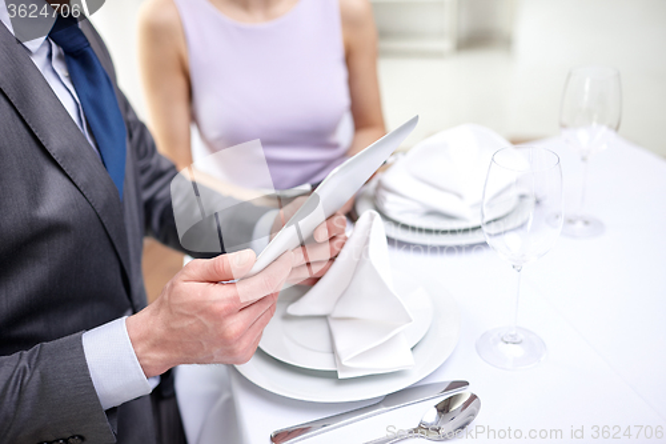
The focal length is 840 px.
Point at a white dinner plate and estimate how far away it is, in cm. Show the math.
Pixel: (372, 383)
Endpoints: (249, 380), (457, 332)
Size in the image = sqrt((457 - 249)^2 + (380 - 332)^2) = 213 px
True size ≈ 22.8 cm
Depth = focal length * true size / size in the image = 840 * 22.8 / 213 = 89.9 cm
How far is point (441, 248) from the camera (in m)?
1.143
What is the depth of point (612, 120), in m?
1.153
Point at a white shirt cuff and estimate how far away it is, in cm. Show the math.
Pixel: (113, 364)
Endpoints: (100, 326), (125, 402)
Size in the image = sqrt((125 - 100)^2 + (402 - 326)^2) = 80 px
True size ≈ 8.7 cm
Depth = focal length * true size / size in the image = 840 * 8.7 / 80 = 91.3 cm
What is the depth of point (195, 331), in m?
0.881
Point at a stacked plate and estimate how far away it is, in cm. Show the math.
Pixel: (313, 352)
Endpoints: (239, 371), (457, 323)
Size in the image = sqrt((457 - 239)^2 + (371 - 323)^2) = 223 px
True size ≈ 24.5 cm
Depth = focal length * true size / size in the image = 840 * 24.5 / 223 = 92.3 cm
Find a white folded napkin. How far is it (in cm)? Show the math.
Pixel: (361, 306)
Endpoints: (358, 219), (369, 374)
Size in the image = sqrt((369 - 358)^2 + (374 - 219)^2) = 155 px
True size ≈ 17.2 cm
Depth = focal length * true size / size in the image = 840 * 17.2 / 155 = 93.2 cm
